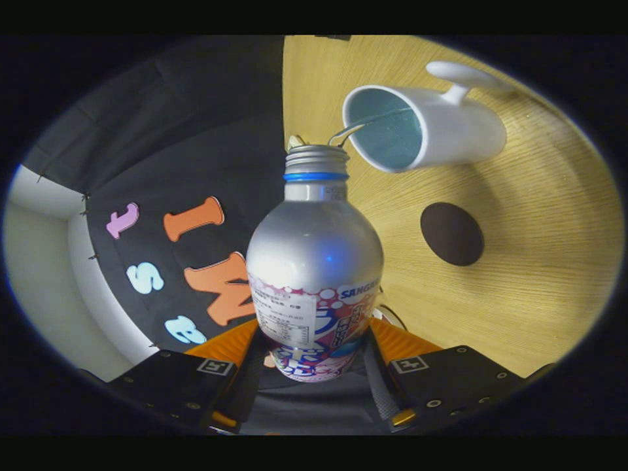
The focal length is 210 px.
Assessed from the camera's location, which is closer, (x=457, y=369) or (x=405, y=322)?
(x=457, y=369)

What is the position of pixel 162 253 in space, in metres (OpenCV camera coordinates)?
(-0.580, 0.073, 0.674)

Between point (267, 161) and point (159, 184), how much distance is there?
45.0cm

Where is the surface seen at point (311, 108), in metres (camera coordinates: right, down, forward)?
(-0.003, -0.267, 0.327)

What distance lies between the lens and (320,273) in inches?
2.98

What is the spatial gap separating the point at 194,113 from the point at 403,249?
91.3 centimetres

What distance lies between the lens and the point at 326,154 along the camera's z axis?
8.4cm

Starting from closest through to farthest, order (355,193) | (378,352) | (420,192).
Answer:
(378,352), (420,192), (355,193)

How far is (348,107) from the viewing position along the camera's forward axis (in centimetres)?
10.5

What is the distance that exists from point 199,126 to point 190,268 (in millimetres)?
652

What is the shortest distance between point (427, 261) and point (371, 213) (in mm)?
124

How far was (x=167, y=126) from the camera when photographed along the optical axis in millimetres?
615

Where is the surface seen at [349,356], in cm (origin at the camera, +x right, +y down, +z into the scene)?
(2.3, 8.4, 11.0)

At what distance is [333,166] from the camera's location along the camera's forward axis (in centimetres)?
8.5

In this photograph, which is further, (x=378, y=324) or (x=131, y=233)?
(x=131, y=233)

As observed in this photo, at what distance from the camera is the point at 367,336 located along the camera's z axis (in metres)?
0.11

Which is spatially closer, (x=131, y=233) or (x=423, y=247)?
(x=423, y=247)

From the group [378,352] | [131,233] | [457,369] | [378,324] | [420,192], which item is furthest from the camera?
[131,233]

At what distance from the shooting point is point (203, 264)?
0.71m

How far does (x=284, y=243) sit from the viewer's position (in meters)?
0.08

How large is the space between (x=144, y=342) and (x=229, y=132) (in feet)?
3.79

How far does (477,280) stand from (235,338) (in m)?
0.21

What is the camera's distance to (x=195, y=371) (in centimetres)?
5.9
